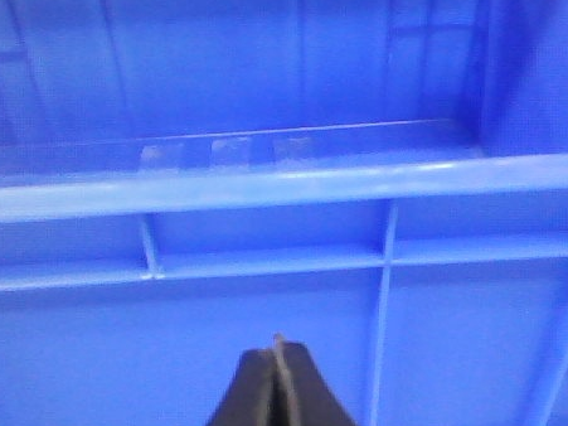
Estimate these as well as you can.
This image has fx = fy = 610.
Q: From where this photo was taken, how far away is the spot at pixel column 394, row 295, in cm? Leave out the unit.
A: 19
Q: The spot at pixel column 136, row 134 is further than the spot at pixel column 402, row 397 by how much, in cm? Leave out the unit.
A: 26
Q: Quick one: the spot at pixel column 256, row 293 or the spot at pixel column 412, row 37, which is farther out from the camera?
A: spot at pixel column 412, row 37
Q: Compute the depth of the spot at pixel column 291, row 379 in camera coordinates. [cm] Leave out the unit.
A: 10
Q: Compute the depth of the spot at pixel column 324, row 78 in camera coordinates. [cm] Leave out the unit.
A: 46
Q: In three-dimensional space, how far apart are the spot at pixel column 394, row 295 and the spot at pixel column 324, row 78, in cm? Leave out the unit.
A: 30
